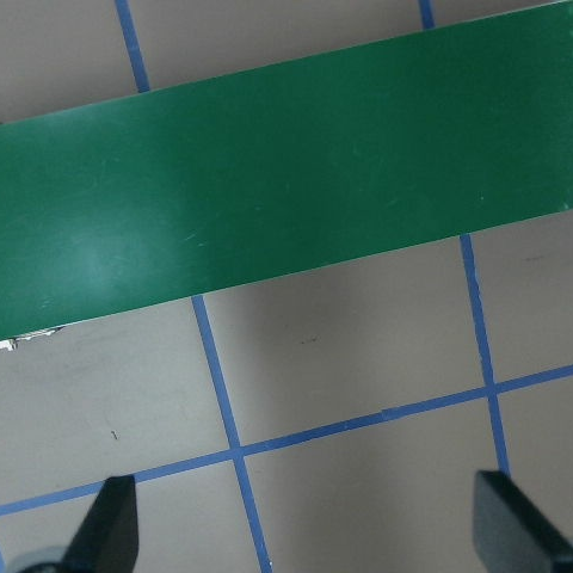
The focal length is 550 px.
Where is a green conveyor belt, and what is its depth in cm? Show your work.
Pixel: (117, 205)
Endpoints: (244, 73), (290, 273)
Apparent span = sqrt((290 - 244)^2 + (273 - 73)^2) = 205 px
True span: about 14.7 cm
Depth = focal length * true span / apparent span = 550 * 14.7 / 205 = 39.4 cm
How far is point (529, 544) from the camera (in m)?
0.114
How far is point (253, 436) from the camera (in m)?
0.502
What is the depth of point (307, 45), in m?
0.455
